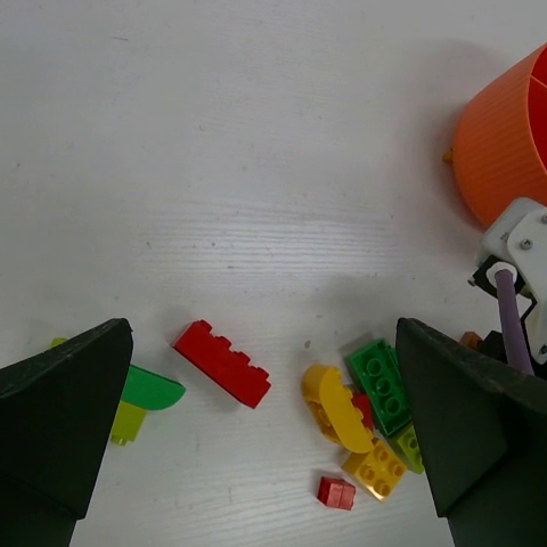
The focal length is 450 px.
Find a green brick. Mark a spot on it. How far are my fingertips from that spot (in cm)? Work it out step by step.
Where the fingertips would meet: pixel (260, 328), depth: about 14.9 cm
Green brick: pixel (372, 365), depth: about 33.0 cm
Forward = object depth - fingertip depth = 33.0 - 14.9 = 18.1 cm
Right of the fingertips: about 7.6 cm
Down from the fingertips: about 4.7 cm
Total distance = sqrt(forward^2 + right^2 + down^2) = sqrt(18.1^2 + 7.6^2 + 4.7^2) = 20.2 cm
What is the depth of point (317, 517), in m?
0.310
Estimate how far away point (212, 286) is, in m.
0.307
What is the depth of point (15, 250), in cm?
27.0
